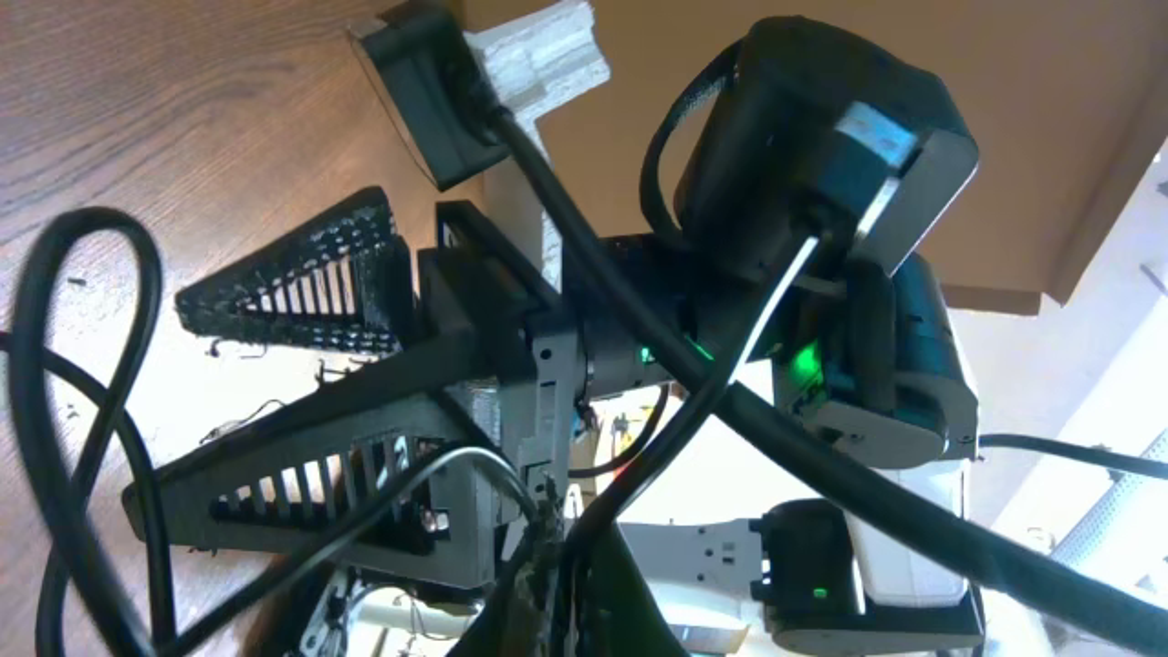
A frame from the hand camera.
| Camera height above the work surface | 11 inches |
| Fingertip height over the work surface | 11 inches |
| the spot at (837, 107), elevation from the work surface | 13 inches |
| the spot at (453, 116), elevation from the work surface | 9 inches |
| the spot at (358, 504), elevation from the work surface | 9 inches |
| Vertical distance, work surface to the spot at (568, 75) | 10 inches |
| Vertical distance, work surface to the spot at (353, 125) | 0 inches |
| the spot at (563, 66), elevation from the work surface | 10 inches |
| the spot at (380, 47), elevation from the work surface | 9 inches |
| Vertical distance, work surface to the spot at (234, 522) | 8 inches |
